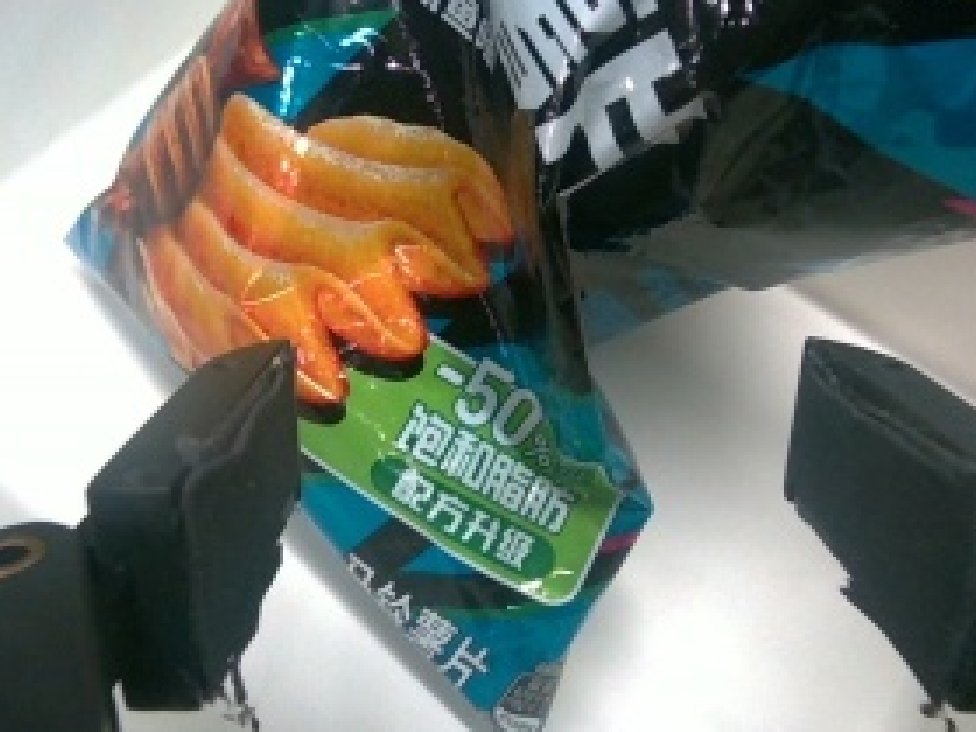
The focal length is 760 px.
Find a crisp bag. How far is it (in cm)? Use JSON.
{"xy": [320, 215], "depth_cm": 13.2}
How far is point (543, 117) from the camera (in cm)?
9.6
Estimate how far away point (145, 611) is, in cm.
6.7
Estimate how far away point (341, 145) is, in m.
0.127
